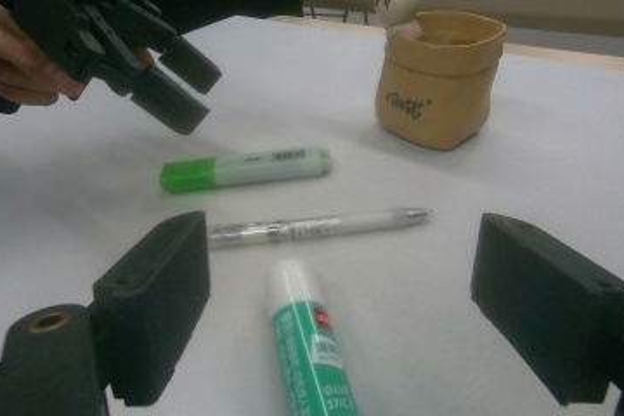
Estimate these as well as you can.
**I'd like the real length of the marker at pixel <214, 172>, please. In m, please.**
About 0.121 metres, I think.

**Looking at the marker at pixel <214, 172>, how wide is it, in m?**
Just about 0.020 metres.

**How distant is the marker at pixel <214, 172> from the tan pouch-like holder at pixel <432, 94>, in m?**
The distance is about 0.159 metres.

**Tell me the distance from the viewpoint to the tan pouch-like holder. In m, please.**
Maybe 0.255 metres.

